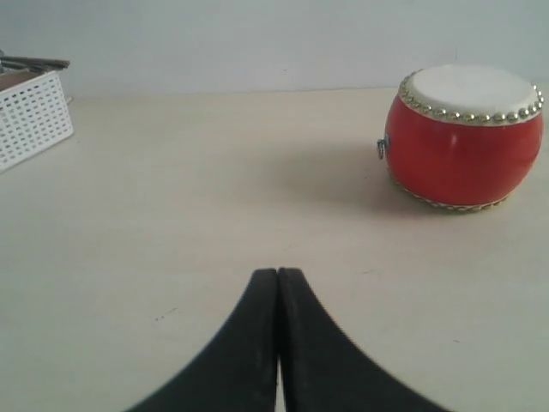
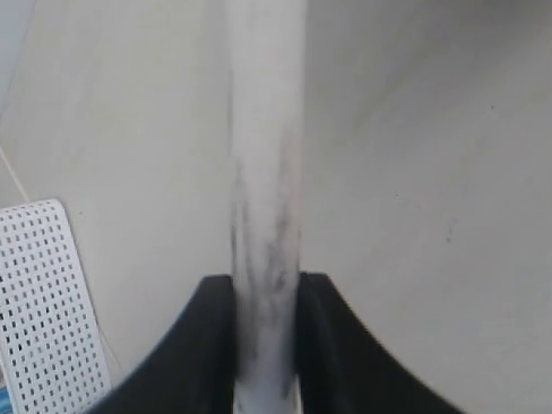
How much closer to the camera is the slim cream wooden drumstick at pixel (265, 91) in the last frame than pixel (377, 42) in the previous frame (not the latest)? 52.4 cm
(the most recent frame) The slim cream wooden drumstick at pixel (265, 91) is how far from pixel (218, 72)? 26.3 cm
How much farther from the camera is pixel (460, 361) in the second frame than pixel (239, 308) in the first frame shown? 19.6 cm
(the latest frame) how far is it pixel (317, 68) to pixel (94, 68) 22.7 cm
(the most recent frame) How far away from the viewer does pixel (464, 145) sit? 25.8 cm
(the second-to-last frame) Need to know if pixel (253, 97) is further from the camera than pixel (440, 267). yep
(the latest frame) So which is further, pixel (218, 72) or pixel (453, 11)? pixel (218, 72)
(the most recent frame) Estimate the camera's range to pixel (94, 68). 44.4 cm
